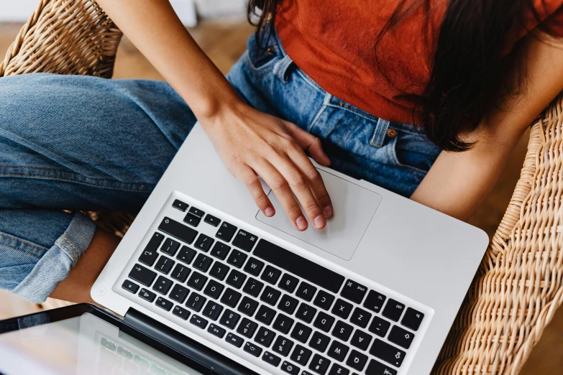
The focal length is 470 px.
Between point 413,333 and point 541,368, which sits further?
point 541,368

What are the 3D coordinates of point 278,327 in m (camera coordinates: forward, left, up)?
(0.62, 0.00, -0.19)

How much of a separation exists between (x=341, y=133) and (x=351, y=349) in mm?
334

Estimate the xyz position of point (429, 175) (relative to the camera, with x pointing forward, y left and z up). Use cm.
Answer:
(72, -23, 2)

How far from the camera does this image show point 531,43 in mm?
566

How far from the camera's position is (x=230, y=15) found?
4.70ft

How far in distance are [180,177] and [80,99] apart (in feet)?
0.63

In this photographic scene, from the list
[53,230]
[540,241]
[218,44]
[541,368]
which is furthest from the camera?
[218,44]

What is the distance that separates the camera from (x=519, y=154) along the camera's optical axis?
1.23 m

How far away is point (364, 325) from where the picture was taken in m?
0.61

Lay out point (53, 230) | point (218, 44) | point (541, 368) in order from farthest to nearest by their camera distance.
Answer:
point (218, 44) > point (541, 368) > point (53, 230)

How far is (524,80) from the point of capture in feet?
1.93

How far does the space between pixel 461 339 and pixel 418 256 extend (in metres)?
0.12

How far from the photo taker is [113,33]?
2.81 feet

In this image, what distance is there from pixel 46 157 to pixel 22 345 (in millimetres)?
263

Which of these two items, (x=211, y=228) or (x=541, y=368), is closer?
(x=211, y=228)

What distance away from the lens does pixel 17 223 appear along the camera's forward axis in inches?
25.1

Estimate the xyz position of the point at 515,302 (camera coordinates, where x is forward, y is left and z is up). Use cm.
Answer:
(54, -27, -13)

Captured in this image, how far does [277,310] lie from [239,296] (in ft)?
0.18

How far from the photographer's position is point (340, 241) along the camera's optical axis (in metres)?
0.65

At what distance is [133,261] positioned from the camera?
2.17 ft

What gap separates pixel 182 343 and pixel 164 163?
296 millimetres
